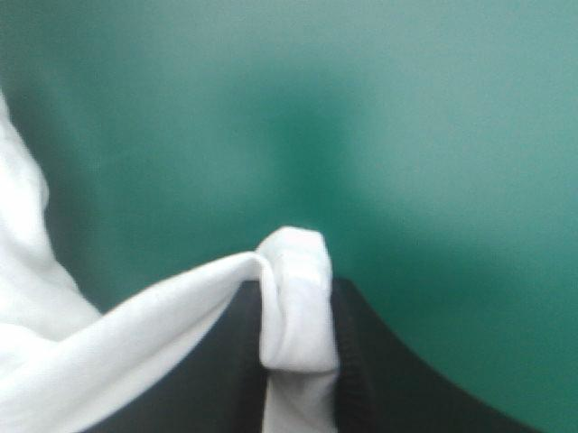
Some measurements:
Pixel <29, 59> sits 0.107 meters from the camera.
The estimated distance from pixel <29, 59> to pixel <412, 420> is 0.110 meters.
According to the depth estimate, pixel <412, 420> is 0.061 meters from the camera.
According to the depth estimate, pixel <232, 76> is 0.106 meters from the camera.
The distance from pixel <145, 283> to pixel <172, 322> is 0.014 meters.
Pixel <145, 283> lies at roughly 0.120 meters from the camera.
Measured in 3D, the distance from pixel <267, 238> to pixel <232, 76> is 0.042 meters.
